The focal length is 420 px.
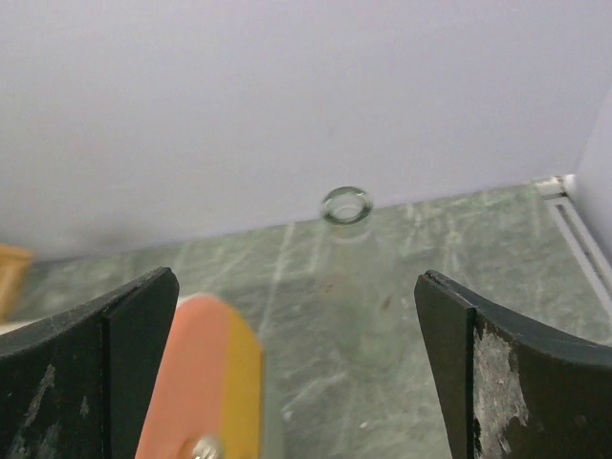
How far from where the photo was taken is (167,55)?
1.289ft

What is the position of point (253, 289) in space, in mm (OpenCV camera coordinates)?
(-65, 75, 522)

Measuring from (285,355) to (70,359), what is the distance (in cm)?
39.3

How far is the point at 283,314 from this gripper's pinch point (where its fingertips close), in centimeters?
35.3

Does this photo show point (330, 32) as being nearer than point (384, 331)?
Yes

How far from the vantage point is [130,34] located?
37.5 cm

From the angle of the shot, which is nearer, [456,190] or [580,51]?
[580,51]

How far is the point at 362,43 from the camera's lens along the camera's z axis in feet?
1.28

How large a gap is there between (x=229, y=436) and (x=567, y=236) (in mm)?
448

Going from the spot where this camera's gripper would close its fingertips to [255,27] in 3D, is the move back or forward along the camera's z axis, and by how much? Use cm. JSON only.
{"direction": "forward", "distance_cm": 22.6}

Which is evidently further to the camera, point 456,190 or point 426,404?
point 456,190

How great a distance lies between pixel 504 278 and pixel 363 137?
0.744 ft

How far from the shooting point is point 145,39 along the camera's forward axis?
379 mm

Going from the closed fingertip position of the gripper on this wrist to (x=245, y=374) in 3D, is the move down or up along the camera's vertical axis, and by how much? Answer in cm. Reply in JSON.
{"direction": "down", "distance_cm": 8.8}

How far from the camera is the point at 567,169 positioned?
1.747 feet

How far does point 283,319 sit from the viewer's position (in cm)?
48.9

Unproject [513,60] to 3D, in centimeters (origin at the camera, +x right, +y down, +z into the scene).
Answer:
(20.9, -17.0, 41.1)

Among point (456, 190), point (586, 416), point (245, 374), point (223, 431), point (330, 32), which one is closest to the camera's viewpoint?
point (586, 416)

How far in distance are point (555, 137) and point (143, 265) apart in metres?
0.56

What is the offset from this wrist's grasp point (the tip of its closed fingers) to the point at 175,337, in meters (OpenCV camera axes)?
(-0.067, 0.040, 0.076)

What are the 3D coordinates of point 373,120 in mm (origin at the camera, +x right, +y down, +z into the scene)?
(75, -121, 462)

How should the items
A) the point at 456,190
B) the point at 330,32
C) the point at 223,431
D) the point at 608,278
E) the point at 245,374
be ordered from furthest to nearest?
1. the point at 456,190
2. the point at 608,278
3. the point at 330,32
4. the point at 245,374
5. the point at 223,431

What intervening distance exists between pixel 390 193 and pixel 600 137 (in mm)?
250

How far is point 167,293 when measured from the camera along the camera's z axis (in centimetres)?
14.3

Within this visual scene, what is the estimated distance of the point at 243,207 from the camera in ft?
1.83

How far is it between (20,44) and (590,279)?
24.45 inches

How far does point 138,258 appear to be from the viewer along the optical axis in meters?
0.59
